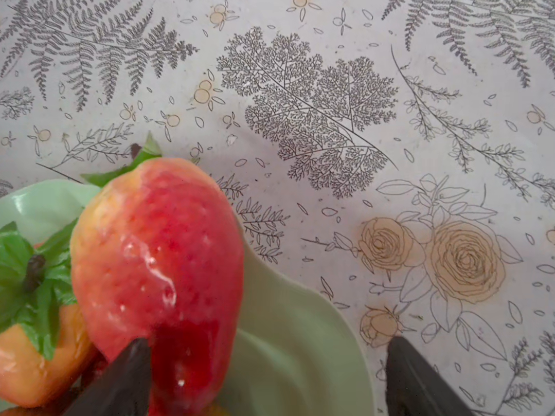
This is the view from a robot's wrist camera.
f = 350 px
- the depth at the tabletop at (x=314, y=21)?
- In camera coordinates, the tabletop at (x=314, y=21) has a depth of 9.1 inches.
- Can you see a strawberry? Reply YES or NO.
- YES
